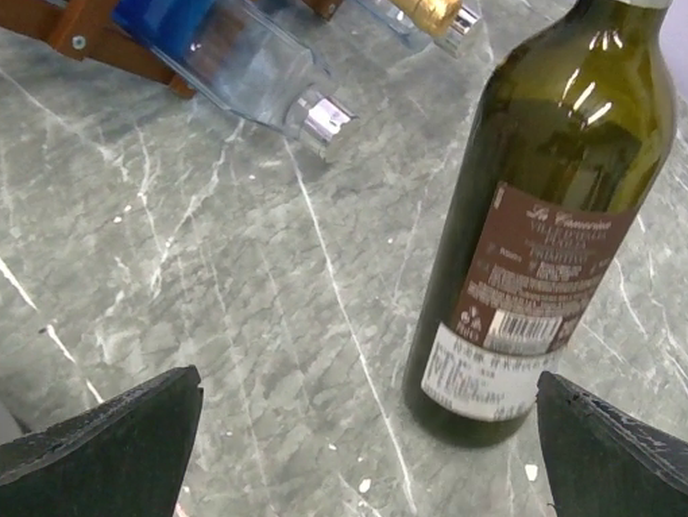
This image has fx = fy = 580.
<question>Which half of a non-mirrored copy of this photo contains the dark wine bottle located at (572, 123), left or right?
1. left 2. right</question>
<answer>2</answer>
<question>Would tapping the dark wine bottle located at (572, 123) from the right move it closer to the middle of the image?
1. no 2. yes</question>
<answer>2</answer>
